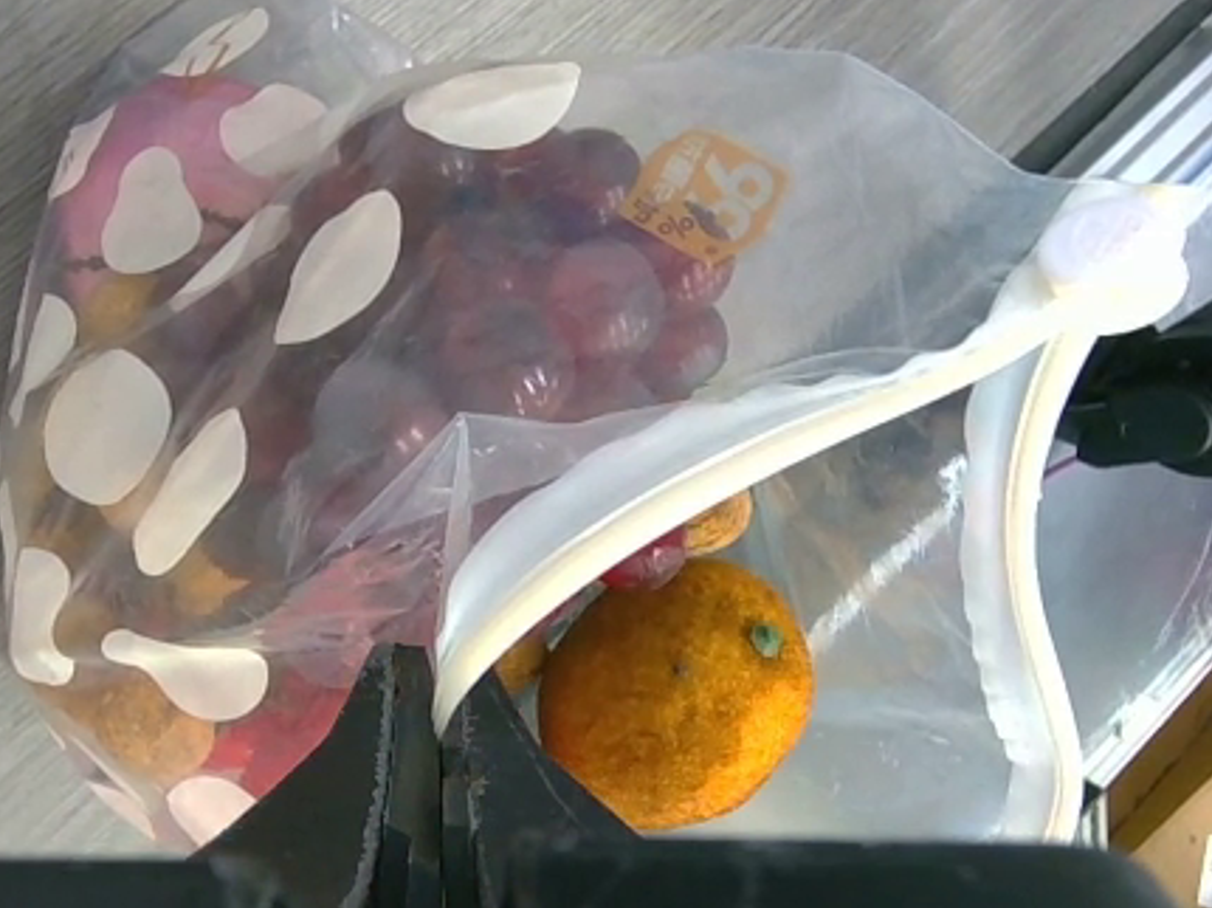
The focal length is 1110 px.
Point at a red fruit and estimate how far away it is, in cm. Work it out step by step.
Pixel: (604, 300)
Edges: (545, 298), (660, 298)
Size in the image = 660 − 545 = 115 px
Physical size ≈ 1.6 cm
Depth = focal length × physical size / size in the image = 1110 × 1.6 / 115 = 15.4 cm
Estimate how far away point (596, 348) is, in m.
0.151
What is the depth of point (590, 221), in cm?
16.3
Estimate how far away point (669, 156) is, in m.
0.166
